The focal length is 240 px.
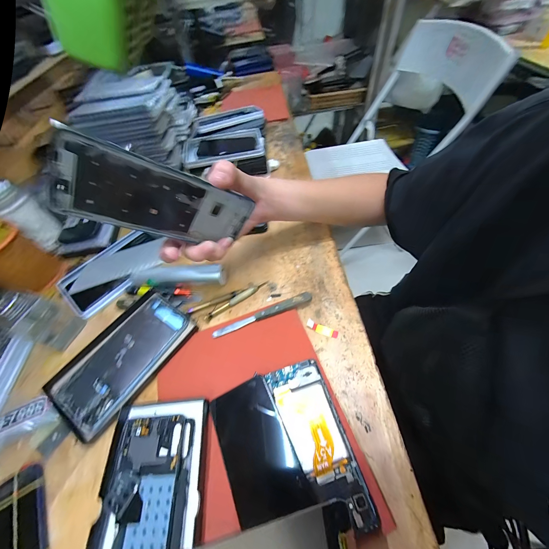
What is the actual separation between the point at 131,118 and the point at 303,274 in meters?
0.453

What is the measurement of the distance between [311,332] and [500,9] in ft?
4.838

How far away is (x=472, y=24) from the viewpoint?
2.190ft

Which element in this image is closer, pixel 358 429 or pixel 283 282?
pixel 358 429

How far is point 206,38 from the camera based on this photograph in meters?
1.229

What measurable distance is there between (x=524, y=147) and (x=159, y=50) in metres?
1.222

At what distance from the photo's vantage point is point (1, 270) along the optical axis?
1.181 ft

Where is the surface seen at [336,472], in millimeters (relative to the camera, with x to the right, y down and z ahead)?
(61, 194, 234)

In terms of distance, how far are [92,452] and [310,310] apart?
30.2 centimetres

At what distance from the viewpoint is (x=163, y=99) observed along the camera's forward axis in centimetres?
50.7

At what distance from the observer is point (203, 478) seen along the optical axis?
0.236 meters

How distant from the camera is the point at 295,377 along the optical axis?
28.5cm

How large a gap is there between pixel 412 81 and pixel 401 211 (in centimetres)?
101.7

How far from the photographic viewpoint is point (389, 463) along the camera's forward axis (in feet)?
0.796

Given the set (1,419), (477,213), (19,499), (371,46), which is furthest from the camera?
(371,46)

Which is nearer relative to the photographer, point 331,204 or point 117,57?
point 117,57

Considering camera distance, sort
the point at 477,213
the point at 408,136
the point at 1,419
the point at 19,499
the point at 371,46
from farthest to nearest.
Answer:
1. the point at 408,136
2. the point at 371,46
3. the point at 1,419
4. the point at 19,499
5. the point at 477,213

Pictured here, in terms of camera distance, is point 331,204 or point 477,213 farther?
point 331,204

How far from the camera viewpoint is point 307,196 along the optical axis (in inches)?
13.52

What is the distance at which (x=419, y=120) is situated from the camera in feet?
4.088

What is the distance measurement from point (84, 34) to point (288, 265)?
331mm

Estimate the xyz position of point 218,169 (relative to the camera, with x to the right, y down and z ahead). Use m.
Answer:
(-0.051, -0.097, 0.220)

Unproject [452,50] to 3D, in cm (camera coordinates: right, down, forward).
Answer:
(57.3, -72.1, 76.8)
